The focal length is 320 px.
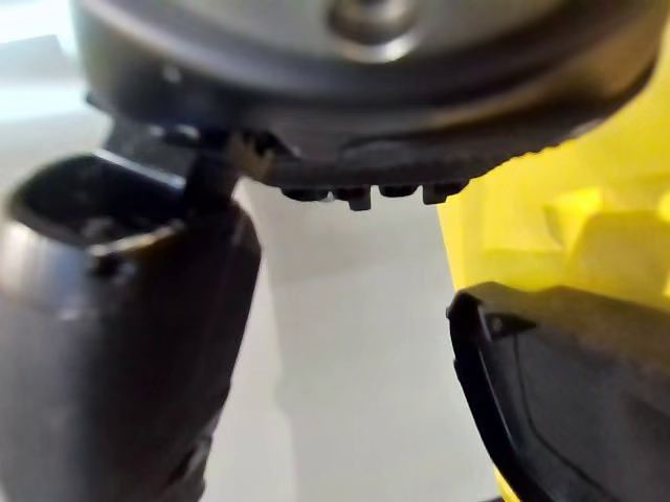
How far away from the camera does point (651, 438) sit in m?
0.121

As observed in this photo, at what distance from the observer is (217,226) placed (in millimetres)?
61

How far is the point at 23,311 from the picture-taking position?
0.044 meters

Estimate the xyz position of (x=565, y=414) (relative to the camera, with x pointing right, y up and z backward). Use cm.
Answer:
(12.1, -8.5, -17.3)

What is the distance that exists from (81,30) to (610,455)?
230mm

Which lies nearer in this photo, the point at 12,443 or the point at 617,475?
the point at 12,443

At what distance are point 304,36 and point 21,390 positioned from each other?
68 millimetres

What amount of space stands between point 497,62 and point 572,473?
0.218m

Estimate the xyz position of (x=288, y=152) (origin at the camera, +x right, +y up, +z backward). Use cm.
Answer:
(-1.1, 2.1, -6.1)

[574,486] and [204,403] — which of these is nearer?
[204,403]

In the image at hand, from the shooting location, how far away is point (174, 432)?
6.8 centimetres

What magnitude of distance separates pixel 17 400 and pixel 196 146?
0.050 m

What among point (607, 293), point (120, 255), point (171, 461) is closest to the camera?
point (120, 255)

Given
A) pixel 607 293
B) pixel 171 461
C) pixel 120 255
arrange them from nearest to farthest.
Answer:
pixel 120 255, pixel 171 461, pixel 607 293

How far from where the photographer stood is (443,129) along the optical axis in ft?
0.173

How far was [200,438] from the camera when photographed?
2.99 inches

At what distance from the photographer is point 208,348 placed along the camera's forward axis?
2.68 inches

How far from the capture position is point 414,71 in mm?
47

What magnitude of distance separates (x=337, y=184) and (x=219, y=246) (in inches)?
1.24

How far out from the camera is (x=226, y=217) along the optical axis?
0.063 m

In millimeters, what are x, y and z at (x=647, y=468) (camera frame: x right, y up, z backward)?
(127, -88, -129)

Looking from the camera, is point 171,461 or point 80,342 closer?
point 80,342

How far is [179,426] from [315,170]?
63 mm
